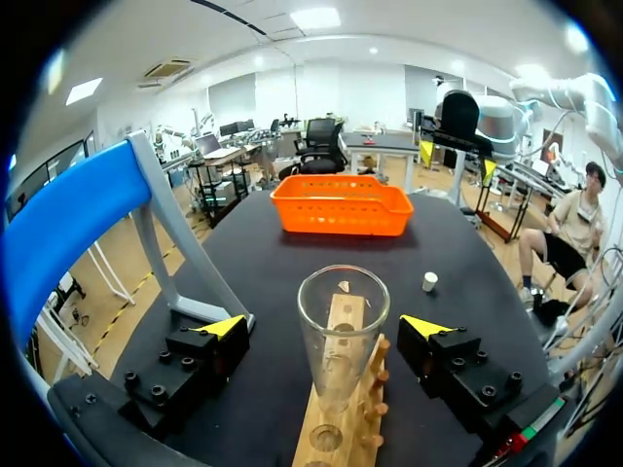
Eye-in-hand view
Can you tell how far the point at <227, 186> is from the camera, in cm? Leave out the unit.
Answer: 229.4
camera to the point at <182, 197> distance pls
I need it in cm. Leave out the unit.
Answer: 305.5
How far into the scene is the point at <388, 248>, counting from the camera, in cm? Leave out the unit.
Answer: 39.4
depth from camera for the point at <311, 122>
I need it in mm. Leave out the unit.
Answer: 2890
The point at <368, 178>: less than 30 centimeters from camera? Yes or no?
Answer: no
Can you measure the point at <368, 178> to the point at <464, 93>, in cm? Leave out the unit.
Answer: 31.9
